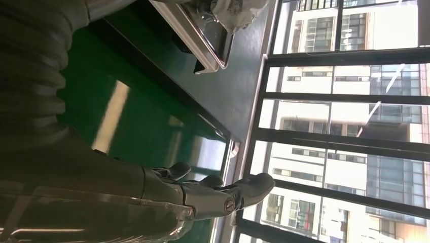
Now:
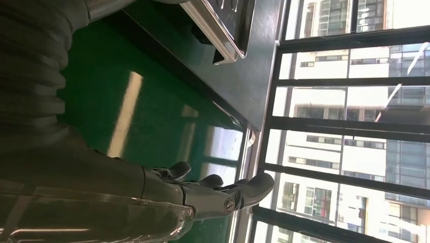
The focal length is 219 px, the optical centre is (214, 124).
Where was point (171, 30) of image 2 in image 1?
[152, 38]
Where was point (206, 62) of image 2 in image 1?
[187, 70]
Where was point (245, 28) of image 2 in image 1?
[225, 39]
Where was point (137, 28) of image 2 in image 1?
[115, 33]
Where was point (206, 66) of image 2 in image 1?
[187, 75]
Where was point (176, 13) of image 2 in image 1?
[157, 21]
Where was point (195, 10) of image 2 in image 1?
[174, 19]
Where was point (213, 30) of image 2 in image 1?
[193, 40]
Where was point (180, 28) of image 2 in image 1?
[161, 36]
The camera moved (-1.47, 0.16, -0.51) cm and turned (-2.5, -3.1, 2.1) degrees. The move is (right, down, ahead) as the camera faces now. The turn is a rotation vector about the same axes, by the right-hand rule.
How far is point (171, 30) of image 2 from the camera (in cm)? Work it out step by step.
In image 1: (152, 38)
Lens distortion: small
With the camera's turn undone = (152, 38) rotated by (2.5, 3.1, -2.1) degrees = (160, 30)
Shift in x = 160 - 171 = -11 px
Pixels from centre = 160 - 214 = -54 px
Depth = (focal length * move right - pixels from centre * move ahead) / shift = (219 * (-1.47) - (-54) * (-0.51)) / (-11) = (-321.93 - 27.54) / (-11) = -349.47 / (-11) = 31.8 cm
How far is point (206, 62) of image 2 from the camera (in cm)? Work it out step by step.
In image 1: (187, 70)
Lens distortion: small
With the camera's turn undone = (187, 70) rotated by (2.5, 3.1, -2.1) degrees = (197, 61)
Shift in x = 197 - 206 = -9 px, too small to triangulate
Depth ~ 40.1 cm
